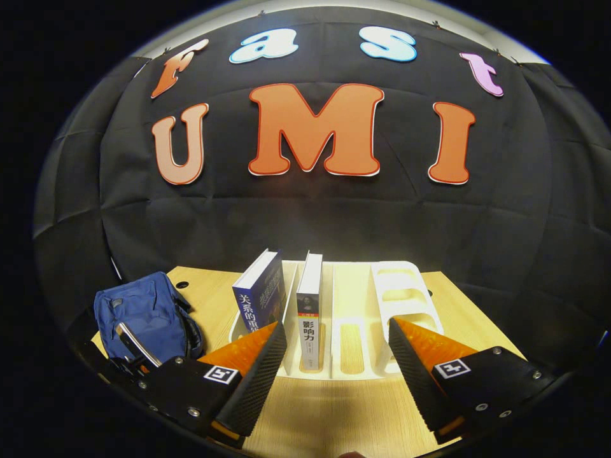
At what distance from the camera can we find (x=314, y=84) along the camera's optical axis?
0.43m

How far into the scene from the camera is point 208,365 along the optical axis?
0.228 ft

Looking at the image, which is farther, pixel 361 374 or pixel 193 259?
pixel 193 259

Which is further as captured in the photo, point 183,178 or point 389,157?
point 183,178

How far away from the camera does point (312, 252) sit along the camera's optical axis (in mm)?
658

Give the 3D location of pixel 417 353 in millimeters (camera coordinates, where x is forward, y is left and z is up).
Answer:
(79, -57, -76)

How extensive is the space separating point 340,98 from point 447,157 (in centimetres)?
35.1

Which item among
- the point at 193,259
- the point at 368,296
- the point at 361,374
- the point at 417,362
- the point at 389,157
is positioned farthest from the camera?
the point at 193,259

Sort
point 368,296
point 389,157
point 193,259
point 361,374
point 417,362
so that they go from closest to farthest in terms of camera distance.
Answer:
point 417,362
point 361,374
point 368,296
point 389,157
point 193,259

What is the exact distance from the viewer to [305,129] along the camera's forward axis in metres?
0.48

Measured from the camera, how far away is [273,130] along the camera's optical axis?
1.603 feet

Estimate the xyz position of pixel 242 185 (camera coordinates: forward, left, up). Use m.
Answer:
(0.580, 0.189, 0.145)

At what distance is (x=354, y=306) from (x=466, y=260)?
1.641 feet

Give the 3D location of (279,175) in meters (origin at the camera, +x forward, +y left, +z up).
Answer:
(0.553, 0.074, 0.166)

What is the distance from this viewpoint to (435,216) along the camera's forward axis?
1.776 feet

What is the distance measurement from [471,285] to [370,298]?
577 mm

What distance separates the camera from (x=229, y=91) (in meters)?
0.46

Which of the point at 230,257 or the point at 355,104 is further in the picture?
the point at 230,257

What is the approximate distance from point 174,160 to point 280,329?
72.0 centimetres

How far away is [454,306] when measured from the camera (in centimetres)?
44.2

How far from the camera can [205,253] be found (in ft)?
2.35

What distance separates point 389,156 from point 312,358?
56.0cm

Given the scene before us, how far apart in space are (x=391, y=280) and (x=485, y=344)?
332mm
